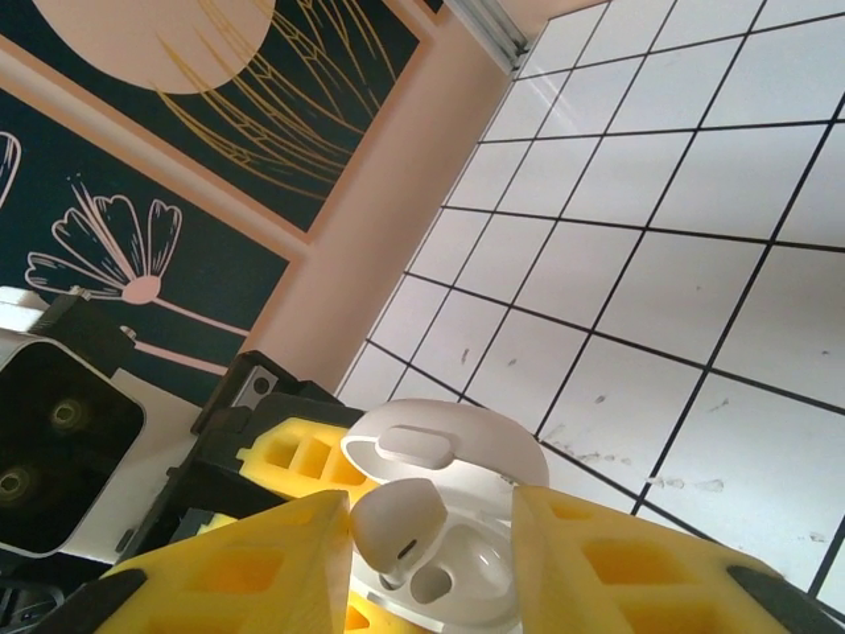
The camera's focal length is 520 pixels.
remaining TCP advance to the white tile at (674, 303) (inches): 11.4
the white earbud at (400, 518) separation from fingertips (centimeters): 0.6
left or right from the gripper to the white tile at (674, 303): right
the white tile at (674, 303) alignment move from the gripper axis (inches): right: 7.4, down: 3.5
